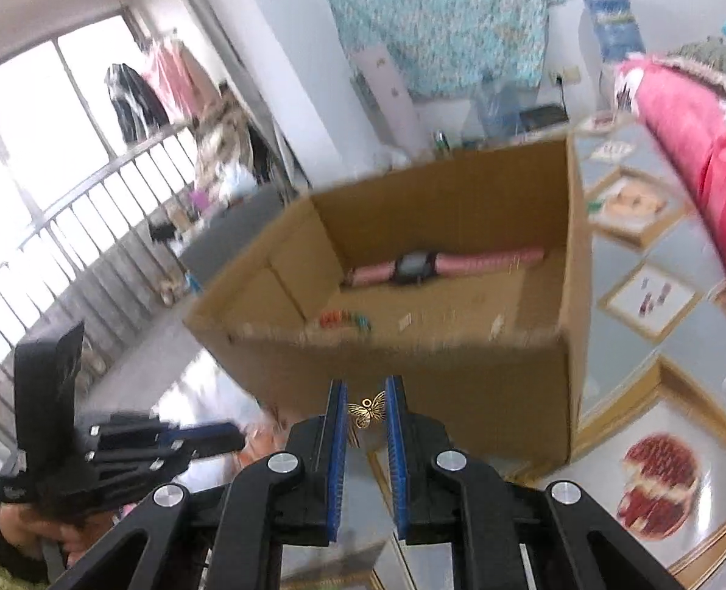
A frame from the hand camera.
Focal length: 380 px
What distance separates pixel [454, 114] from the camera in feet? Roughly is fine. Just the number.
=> 7
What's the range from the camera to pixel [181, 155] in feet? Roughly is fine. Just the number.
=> 8
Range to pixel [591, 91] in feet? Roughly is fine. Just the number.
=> 5
